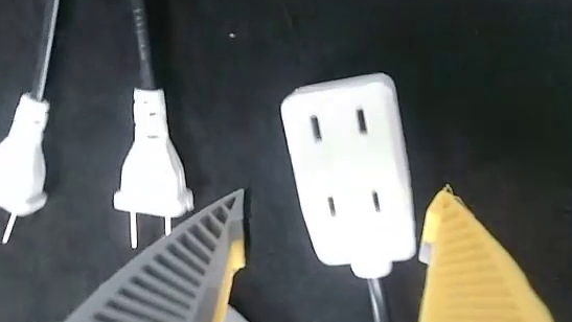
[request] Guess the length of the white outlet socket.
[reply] 6 cm
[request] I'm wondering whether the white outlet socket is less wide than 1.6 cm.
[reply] Nope
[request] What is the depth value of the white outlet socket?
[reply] 13 cm
